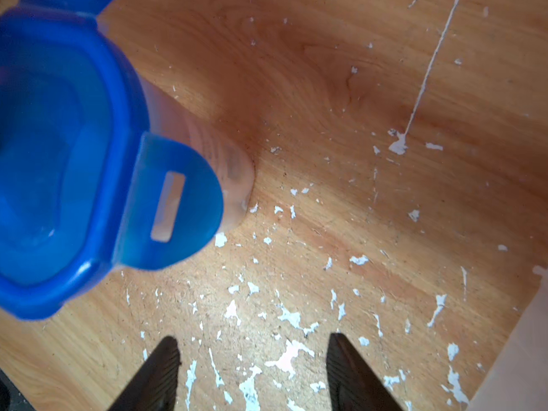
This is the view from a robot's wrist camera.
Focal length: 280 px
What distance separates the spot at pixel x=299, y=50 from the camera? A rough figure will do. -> 8 inches
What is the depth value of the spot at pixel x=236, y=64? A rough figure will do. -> 9 inches
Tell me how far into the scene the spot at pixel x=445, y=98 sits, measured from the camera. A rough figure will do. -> 7 inches
